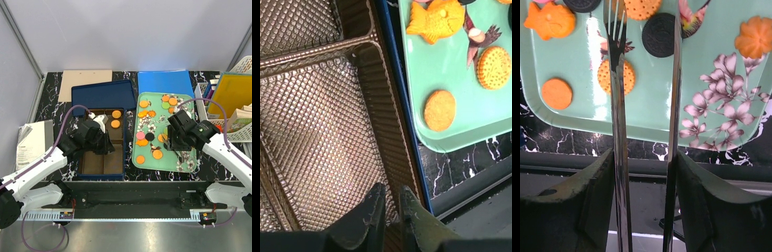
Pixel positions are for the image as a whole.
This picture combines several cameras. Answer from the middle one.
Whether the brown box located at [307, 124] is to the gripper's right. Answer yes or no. no
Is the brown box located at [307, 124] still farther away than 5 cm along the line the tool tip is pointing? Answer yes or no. yes
